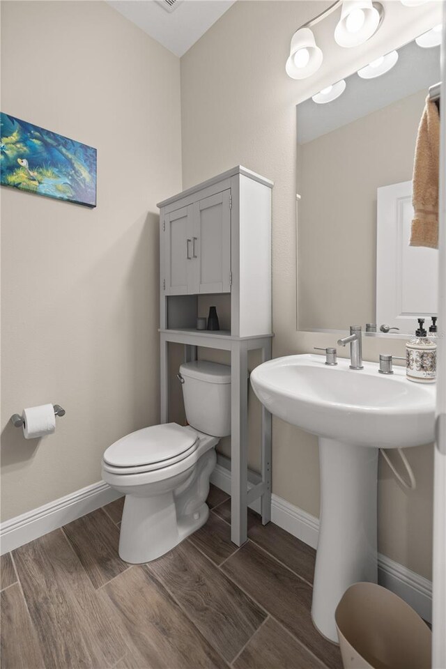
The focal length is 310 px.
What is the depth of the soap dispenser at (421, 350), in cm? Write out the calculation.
Endpoints: (421, 318), (421, 382)
Real size ~ 19.8 cm
Size in the image = 382 - 318 = 64 px
Depth = focal length * real size / size in the image = 310 * 19.8 / 64 = 95.9 cm
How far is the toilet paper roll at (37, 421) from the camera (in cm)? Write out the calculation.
Endpoints: (40, 405), (40, 437)
Real size ~ 14.2 cm
Size in the image = 437 - 405 = 32 px
Depth = focal length * real size / size in the image = 310 * 14.2 / 32 = 137.6 cm
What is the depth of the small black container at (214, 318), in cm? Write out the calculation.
Endpoints: (213, 306), (213, 331)
Real size ~ 14.3 cm
Size in the image = 331 - 306 = 25 px
Depth = focal length * real size / size in the image = 310 * 14.3 / 25 = 177.3 cm
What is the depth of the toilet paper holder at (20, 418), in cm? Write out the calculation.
Endpoints: (11, 422), (64, 409)
Real size ~ 24.5 cm
Size in the image = sqrt((64 - 11)**2 + (422 - 409)**2) = 55 px
Depth = focal length * real size / size in the image = 310 * 24.5 / 55 = 138.1 cm
